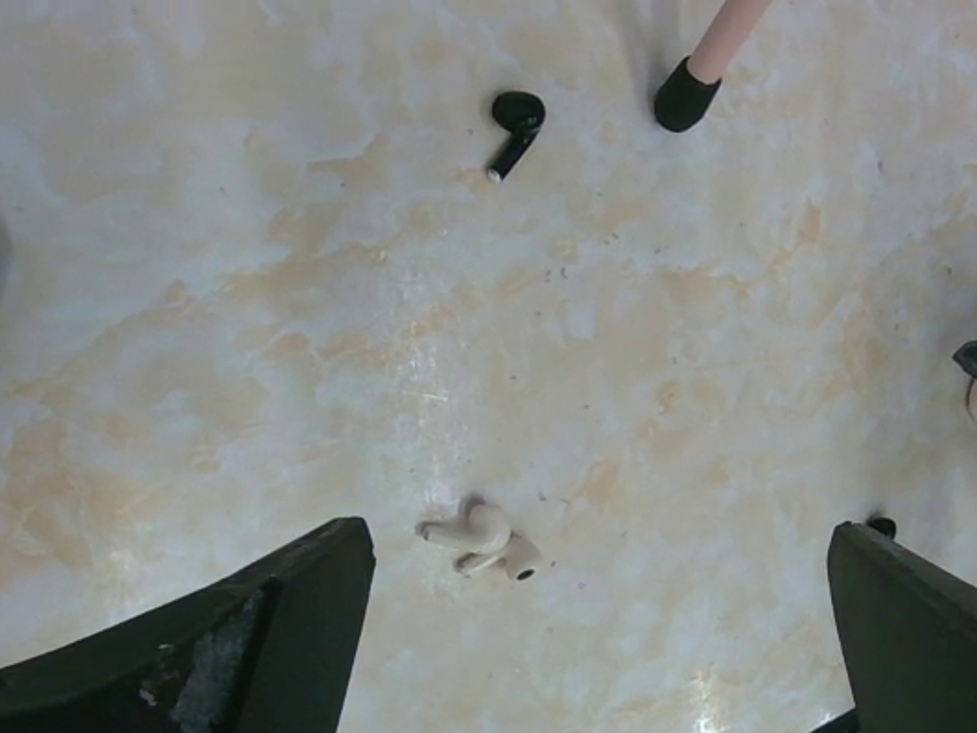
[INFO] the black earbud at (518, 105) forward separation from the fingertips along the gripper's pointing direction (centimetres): 18.6
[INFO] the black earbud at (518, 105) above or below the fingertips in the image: above
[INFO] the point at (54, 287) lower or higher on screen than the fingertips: higher
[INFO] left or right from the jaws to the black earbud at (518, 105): left
